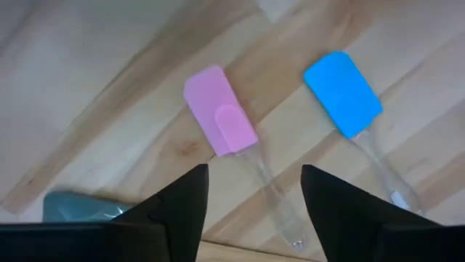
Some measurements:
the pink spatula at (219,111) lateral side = left
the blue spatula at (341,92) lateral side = right
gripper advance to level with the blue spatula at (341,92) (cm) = 6.1
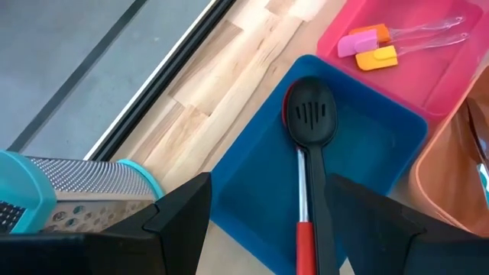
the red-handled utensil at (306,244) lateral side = right
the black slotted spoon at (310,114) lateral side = right
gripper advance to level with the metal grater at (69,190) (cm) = 11.1
